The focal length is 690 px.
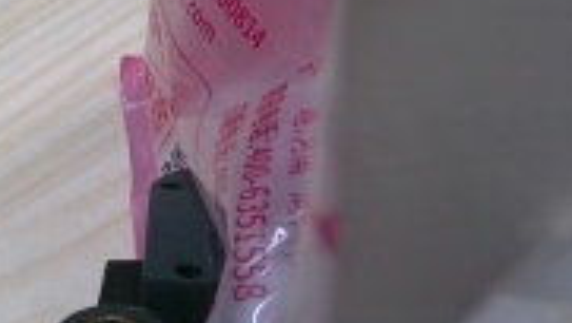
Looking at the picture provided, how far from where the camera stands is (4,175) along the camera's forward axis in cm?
16.3

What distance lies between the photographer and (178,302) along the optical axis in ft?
0.285

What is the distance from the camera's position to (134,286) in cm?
9.2

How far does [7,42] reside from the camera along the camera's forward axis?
19.2 cm

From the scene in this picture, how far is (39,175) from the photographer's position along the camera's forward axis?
0.163 m

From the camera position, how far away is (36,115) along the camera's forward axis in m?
0.175

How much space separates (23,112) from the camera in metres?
0.176

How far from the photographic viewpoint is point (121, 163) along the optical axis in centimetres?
16.7

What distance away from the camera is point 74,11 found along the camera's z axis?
201mm
